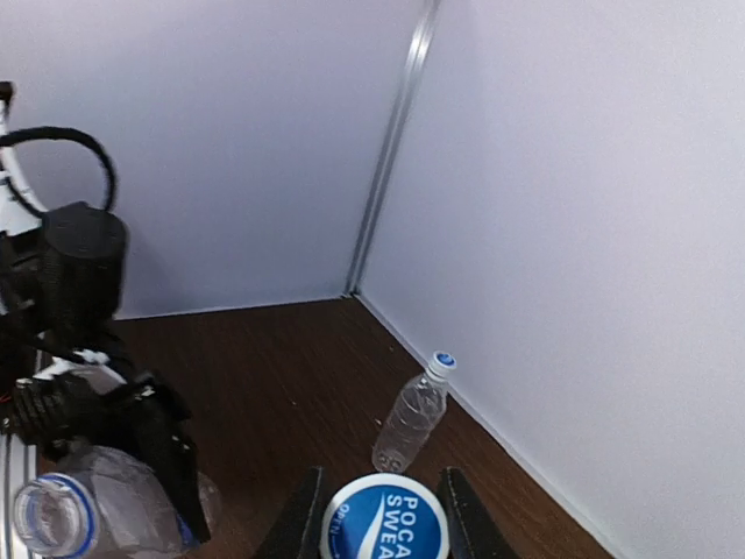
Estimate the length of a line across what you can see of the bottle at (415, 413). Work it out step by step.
True size ≈ 5.9 cm
Endpoints: (394, 403), (436, 424)
Size in pixels = sqrt((436 - 394)^2 + (424 - 403)^2) = 47 px
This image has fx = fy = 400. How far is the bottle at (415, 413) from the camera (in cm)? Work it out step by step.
Distance = focal length * true size / size in pixels = 400 * 5.9 / 47 = 50.2 cm
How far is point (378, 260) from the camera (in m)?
0.938
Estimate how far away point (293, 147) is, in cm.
74.3
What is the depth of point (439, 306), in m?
0.790
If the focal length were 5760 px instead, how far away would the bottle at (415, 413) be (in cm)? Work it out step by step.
Distance = focal length * true size / size in pixels = 5760 * 5.9 / 47 = 723.1 cm
